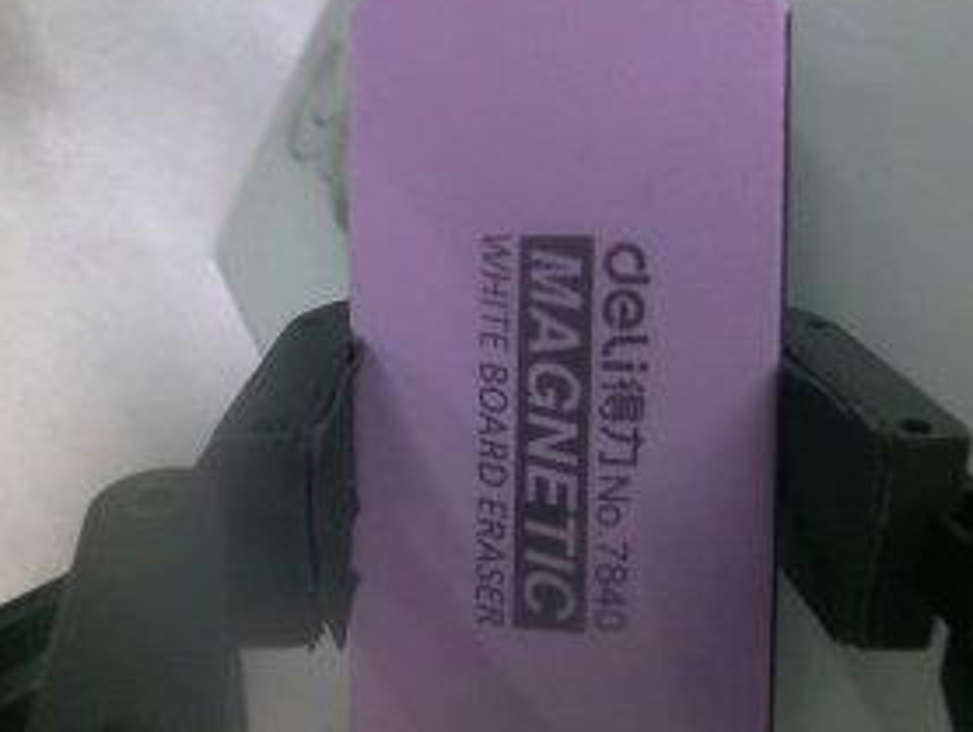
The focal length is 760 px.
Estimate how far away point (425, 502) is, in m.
0.081
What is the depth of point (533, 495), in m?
0.078
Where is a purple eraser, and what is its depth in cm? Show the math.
Pixel: (572, 75)
Edges: (362, 337), (778, 337)
Span in pixels = 778 - 362 = 416 px
Real span: about 4.3 cm
Distance from the camera = focal length * real span / span in pixels = 760 * 4.3 / 416 = 7.9 cm
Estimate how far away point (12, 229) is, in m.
0.209
